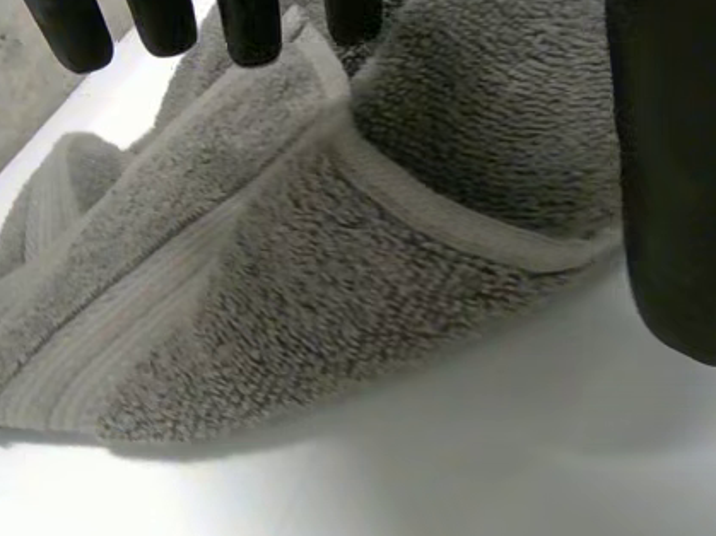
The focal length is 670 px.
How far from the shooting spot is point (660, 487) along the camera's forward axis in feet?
0.58

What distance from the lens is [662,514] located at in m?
0.17

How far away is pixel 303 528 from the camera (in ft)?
0.69

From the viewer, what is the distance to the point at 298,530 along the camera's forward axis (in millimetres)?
210

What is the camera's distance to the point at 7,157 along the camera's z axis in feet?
2.02

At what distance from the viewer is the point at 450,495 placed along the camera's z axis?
0.20 m

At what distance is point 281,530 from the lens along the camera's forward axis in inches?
8.37
